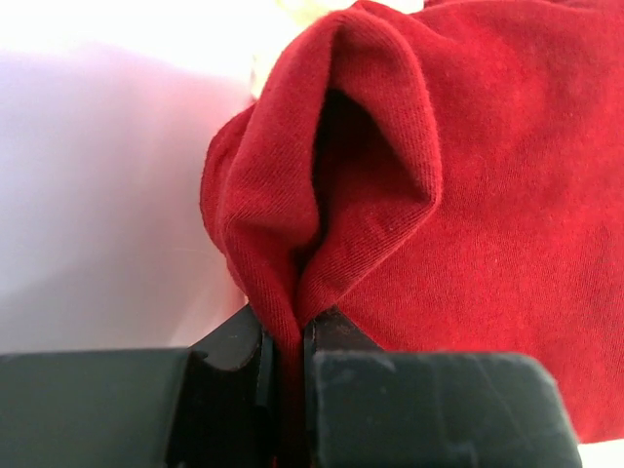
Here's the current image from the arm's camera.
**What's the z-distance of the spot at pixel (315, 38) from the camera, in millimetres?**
85 millimetres

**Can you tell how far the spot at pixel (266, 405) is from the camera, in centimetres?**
7.1 centimetres

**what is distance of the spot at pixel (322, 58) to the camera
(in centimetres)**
8.7 centimetres

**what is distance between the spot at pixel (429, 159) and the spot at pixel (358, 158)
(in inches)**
0.9 inches

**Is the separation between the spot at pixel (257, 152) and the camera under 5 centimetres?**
no

